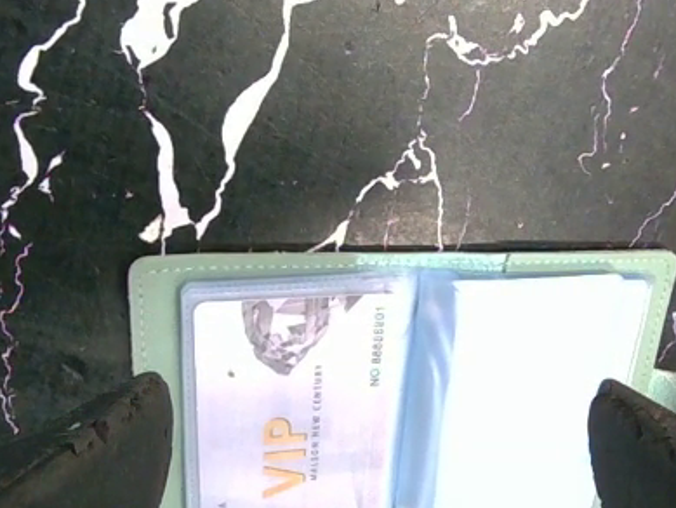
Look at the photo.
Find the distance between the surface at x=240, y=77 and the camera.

Estimated at 18.4 centimetres.

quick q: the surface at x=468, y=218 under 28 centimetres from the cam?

Yes.

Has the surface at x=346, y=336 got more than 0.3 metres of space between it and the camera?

No.

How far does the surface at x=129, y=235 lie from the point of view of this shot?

It's roughly 19.3 centimetres from the lens.

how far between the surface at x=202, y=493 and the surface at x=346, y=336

Just about 6.1 centimetres.

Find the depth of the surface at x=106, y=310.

19.8 centimetres.

